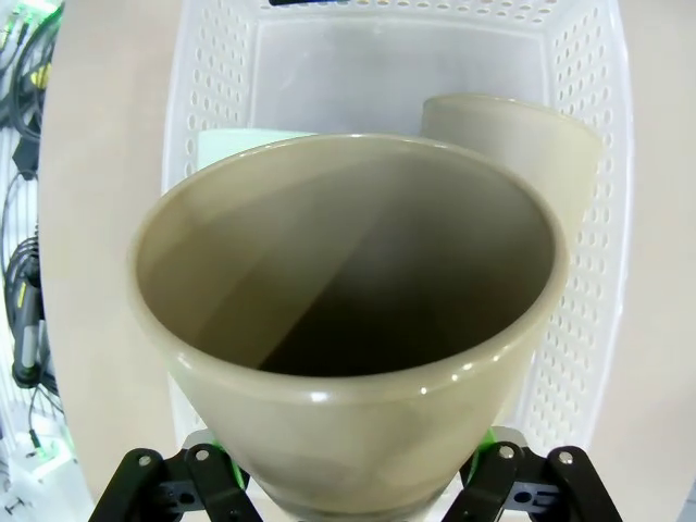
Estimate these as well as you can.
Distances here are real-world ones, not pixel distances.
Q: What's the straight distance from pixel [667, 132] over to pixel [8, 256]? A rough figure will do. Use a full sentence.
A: The distance separating pixel [667, 132] and pixel [8, 256] is roughly 79 centimeters.
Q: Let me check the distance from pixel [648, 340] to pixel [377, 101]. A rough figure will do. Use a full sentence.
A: Pixel [377, 101] lies at a distance from pixel [648, 340] of about 24 centimeters.
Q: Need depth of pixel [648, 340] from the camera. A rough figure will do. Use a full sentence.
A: Seen from the camera, pixel [648, 340] lies at a depth of 21 centimeters.
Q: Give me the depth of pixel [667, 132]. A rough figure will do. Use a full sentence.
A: From where the picture was taken, pixel [667, 132] is about 19 centimeters away.
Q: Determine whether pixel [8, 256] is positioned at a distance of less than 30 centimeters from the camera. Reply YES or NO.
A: NO
